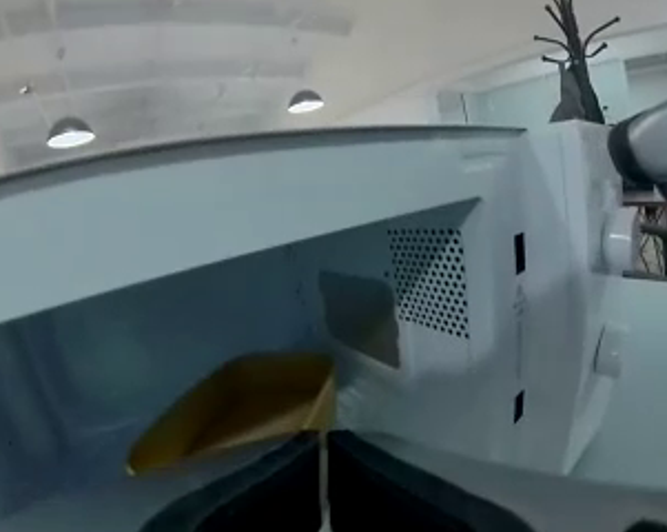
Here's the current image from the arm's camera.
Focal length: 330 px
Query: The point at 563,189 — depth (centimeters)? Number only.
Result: 15.5
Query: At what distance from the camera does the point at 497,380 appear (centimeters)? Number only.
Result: 17.6
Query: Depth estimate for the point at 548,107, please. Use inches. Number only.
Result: 149.9
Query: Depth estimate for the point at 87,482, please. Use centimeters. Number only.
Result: 20.7
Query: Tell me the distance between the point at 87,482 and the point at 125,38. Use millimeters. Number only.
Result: 4808
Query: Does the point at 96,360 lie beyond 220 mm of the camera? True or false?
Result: True.
